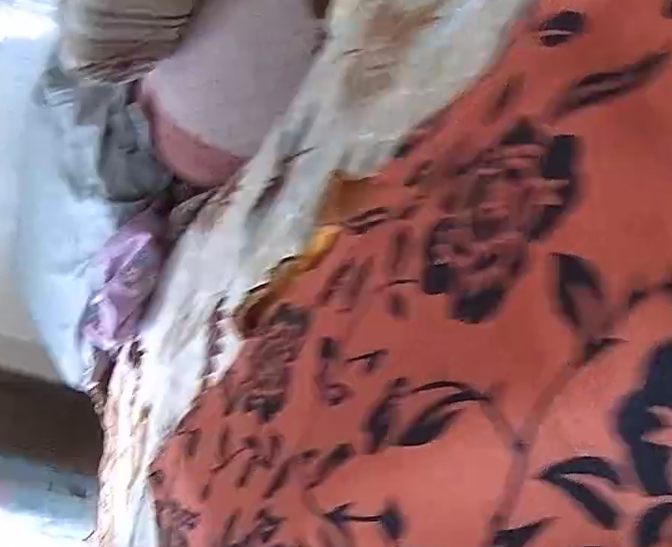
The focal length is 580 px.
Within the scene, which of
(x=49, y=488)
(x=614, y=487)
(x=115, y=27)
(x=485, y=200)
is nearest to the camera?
(x=614, y=487)

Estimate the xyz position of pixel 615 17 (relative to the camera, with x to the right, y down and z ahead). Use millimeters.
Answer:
(90, -97, 172)

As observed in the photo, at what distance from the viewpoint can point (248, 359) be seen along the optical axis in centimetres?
36.4

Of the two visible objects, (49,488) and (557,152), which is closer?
(557,152)

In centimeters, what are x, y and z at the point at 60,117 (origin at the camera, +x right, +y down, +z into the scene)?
(-45.0, -28.2, 85.8)

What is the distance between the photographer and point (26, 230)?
103.8cm

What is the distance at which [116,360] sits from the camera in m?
0.93

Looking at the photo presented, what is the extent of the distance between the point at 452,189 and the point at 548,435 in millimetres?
117

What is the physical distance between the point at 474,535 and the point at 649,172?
10.6 cm

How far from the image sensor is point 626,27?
0.543ft

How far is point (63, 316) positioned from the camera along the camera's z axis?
1.01 meters

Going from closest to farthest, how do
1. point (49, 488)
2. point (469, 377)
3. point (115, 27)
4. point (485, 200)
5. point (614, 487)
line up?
point (614, 487) < point (469, 377) < point (485, 200) < point (115, 27) < point (49, 488)

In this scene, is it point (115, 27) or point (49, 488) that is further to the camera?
point (49, 488)

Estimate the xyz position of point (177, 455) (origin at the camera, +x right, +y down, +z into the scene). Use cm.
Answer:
(-12.0, 12.8, 40.2)

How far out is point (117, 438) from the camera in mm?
885

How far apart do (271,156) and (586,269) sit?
51.1 cm

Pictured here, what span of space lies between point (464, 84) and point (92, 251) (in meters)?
0.72

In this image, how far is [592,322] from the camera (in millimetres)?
132

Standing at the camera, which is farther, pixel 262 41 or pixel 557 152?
pixel 262 41

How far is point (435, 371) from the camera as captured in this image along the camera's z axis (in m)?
0.18

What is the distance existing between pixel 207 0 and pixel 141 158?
0.26 metres

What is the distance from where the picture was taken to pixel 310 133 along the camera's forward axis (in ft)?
1.71

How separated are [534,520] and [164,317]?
72.8cm
